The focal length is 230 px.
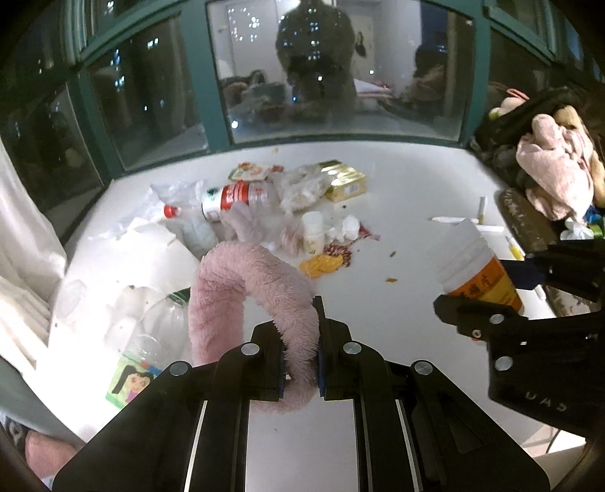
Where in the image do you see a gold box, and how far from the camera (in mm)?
(346, 182), 417 mm

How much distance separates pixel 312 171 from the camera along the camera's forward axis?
0.413 metres

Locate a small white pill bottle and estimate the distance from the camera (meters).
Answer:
[313, 232], 0.312 meters

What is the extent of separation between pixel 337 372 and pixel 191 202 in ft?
1.266

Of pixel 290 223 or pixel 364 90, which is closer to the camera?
pixel 290 223

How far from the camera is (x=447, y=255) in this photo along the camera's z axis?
0.107 m

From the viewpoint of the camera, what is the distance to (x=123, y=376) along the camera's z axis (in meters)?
0.162

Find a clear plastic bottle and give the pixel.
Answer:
(159, 326)

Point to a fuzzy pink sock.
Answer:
[242,288]

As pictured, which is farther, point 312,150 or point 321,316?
point 312,150

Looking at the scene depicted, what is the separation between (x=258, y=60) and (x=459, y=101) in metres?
0.630

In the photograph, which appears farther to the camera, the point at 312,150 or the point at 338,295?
the point at 312,150

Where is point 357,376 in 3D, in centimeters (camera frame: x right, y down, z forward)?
(1.9, 4.4, 6.9)

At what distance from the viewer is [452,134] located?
607mm

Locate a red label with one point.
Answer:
[238,197]

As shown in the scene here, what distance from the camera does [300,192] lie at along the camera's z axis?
1.258 feet

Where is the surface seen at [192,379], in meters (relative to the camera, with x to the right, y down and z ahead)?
(-0.037, 0.046, 0.064)

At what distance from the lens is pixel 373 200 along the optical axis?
0.430 m

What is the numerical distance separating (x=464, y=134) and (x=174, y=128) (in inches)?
37.93

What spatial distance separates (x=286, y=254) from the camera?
351mm

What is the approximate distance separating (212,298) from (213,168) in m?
0.577

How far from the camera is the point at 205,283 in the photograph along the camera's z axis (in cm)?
10.7
